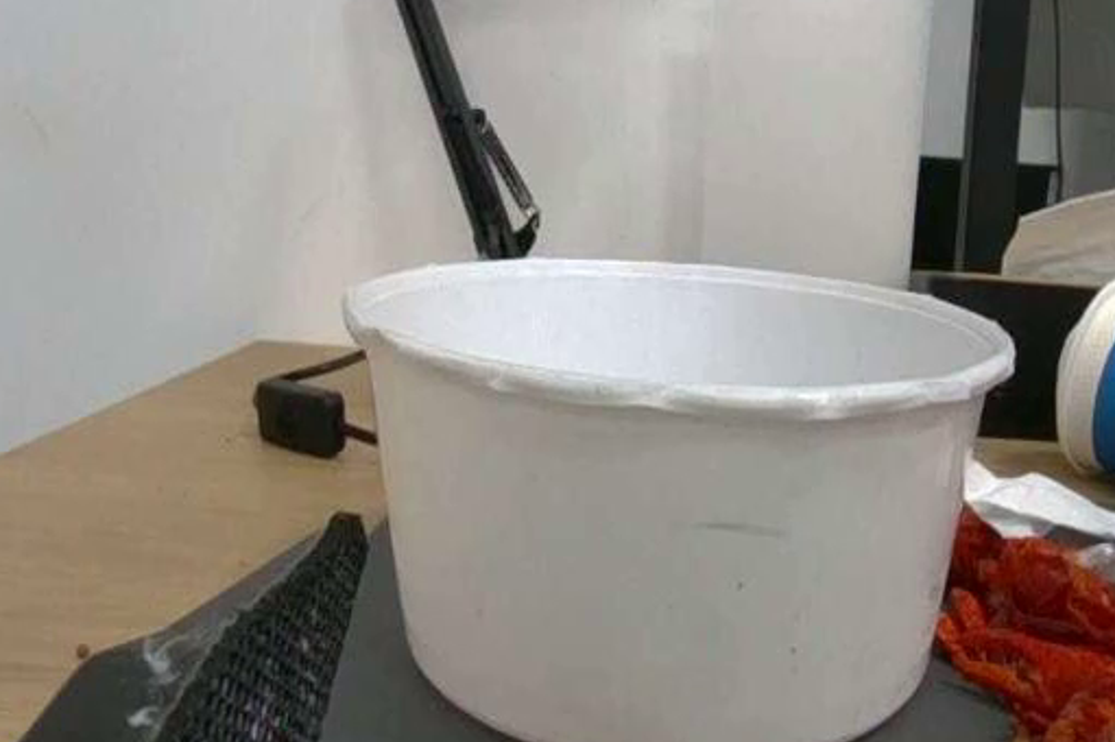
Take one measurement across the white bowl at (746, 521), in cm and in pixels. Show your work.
Physical size ≈ 17.0 cm
Endpoints: (387, 501), (951, 533)
Size in the image = √((951 - 387)² + (533 - 501)²) = 565 px
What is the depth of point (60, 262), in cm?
83.0
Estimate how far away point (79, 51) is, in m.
0.779
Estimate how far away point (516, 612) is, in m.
0.298
